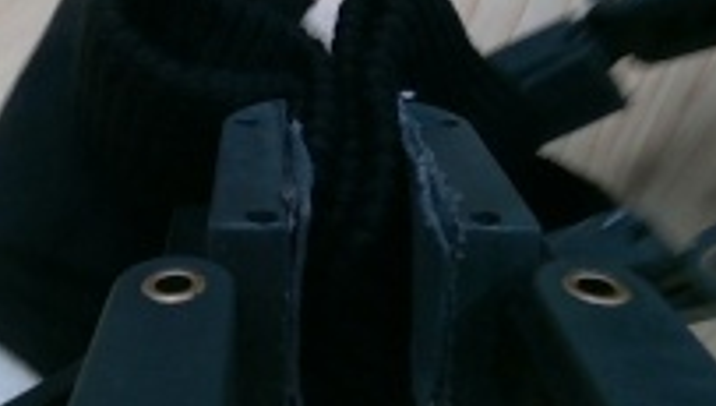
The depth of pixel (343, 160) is 9.4 cm.
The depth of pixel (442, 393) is 8.1 cm.
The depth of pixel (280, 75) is 10.7 cm.
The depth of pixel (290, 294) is 7.9 cm.
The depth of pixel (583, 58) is 13.2 cm.
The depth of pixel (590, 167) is 17.3 cm.
